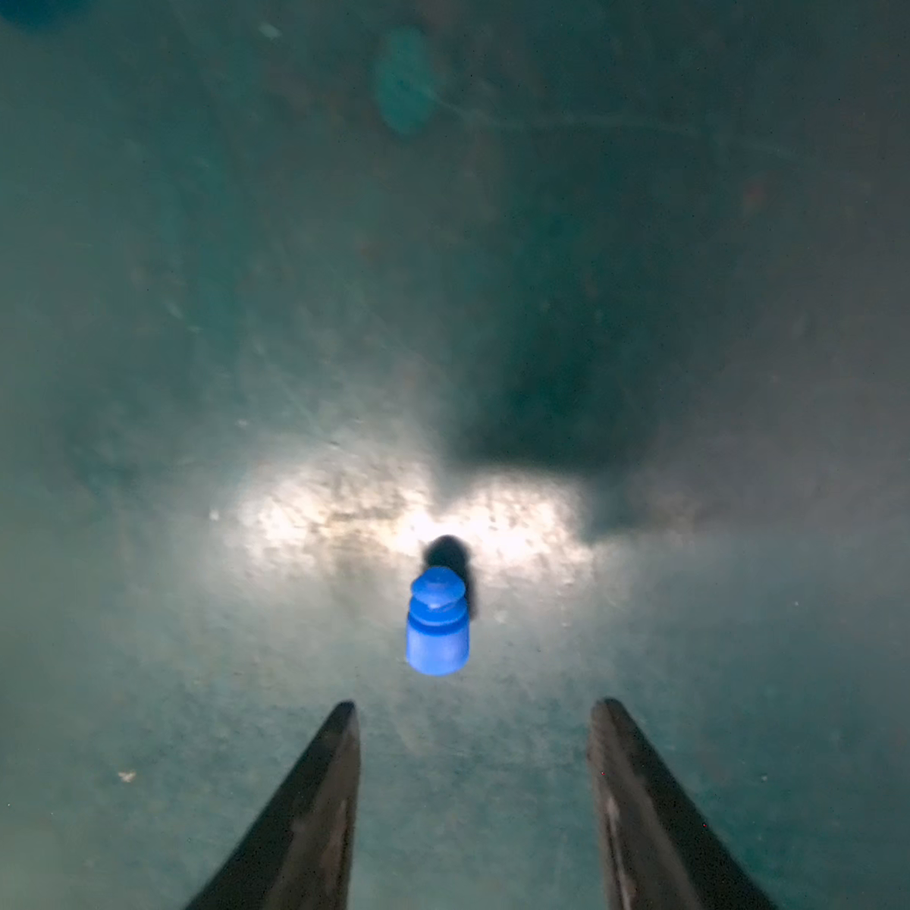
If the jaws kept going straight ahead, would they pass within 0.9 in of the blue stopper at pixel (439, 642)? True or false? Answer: true
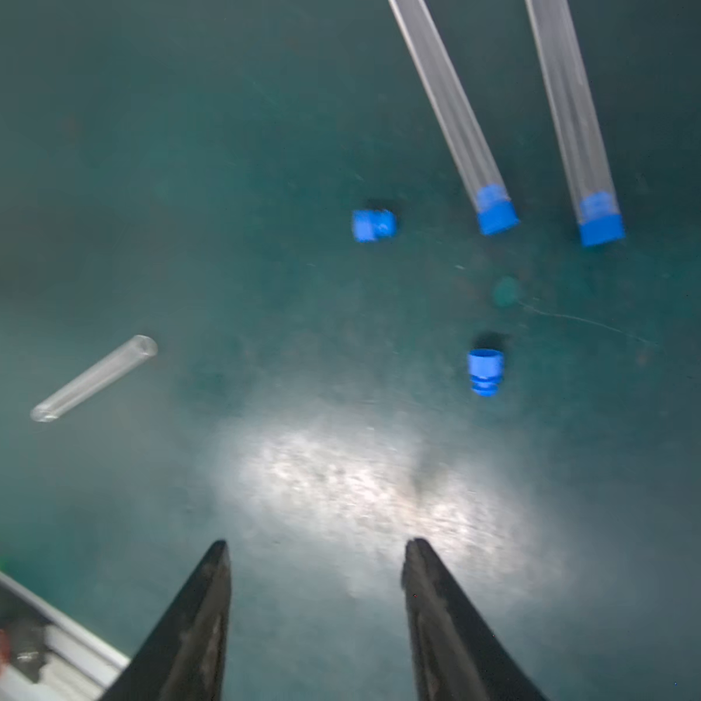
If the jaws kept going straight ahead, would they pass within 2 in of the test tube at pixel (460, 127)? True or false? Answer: false
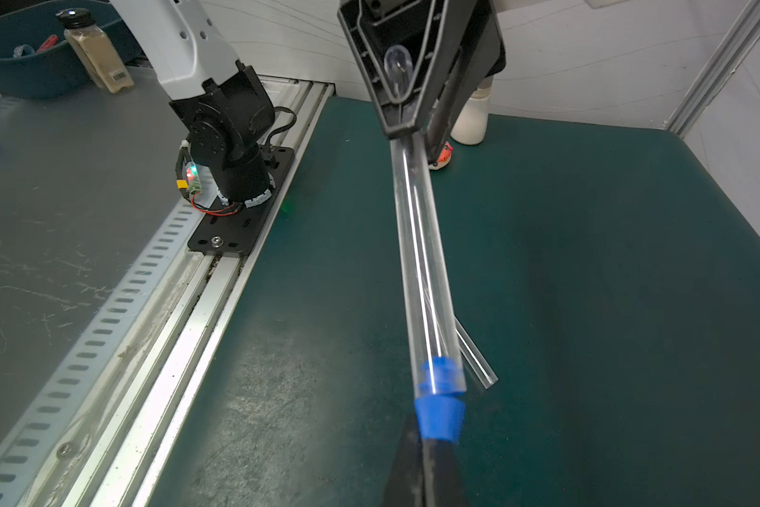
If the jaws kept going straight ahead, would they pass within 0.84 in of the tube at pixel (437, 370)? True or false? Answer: true
